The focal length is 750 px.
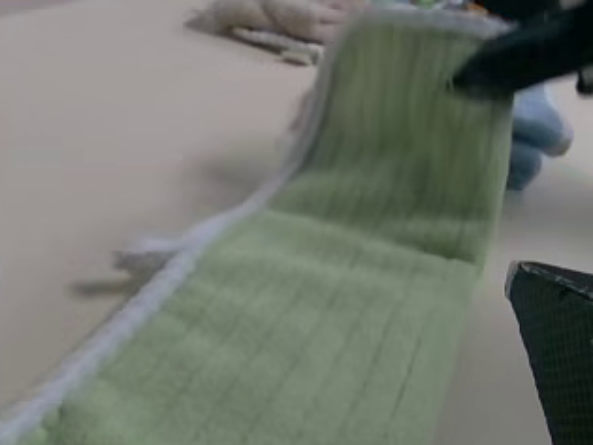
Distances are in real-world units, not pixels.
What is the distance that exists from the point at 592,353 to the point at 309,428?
0.145 meters

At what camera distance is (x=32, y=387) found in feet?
0.700

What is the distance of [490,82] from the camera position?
1.173 ft

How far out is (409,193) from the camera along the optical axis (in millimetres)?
380

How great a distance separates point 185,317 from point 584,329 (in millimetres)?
182

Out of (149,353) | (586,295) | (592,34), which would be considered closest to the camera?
(586,295)

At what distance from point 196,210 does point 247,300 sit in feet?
0.272

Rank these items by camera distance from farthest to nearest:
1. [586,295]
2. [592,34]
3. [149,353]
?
[592,34]
[149,353]
[586,295]

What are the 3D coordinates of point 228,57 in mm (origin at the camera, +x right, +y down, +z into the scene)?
(-58, -138, 621)

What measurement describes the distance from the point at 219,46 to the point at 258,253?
0.380m

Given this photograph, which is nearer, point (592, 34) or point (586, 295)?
point (586, 295)

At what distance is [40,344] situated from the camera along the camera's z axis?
23.3 cm

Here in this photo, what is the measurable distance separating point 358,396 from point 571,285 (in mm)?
157

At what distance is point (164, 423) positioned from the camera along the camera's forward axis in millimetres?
208

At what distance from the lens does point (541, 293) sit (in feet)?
0.329

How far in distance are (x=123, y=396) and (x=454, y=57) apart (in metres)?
0.240

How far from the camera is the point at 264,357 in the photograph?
0.811ft

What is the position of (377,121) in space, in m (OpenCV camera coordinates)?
(0.040, -0.051, 0.389)

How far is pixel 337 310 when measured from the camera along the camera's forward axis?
28.5 centimetres

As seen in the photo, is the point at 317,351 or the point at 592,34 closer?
the point at 317,351

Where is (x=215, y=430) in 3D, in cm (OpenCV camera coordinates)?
(-2.3, 6.0, 21.0)

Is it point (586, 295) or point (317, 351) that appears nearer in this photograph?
point (586, 295)

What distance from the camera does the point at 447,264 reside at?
1.130ft
